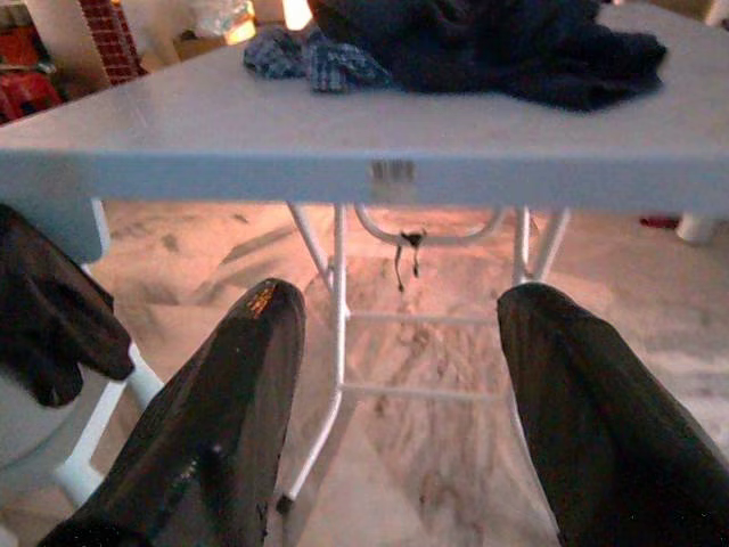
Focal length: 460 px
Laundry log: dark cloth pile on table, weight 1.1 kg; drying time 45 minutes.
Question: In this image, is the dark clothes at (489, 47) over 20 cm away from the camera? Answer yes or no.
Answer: yes

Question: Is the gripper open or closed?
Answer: It is open.

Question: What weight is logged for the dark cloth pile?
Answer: The dark cloth pile is logged at 1.1 kg.

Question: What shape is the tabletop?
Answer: Rectangular

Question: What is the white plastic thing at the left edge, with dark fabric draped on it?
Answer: Chair

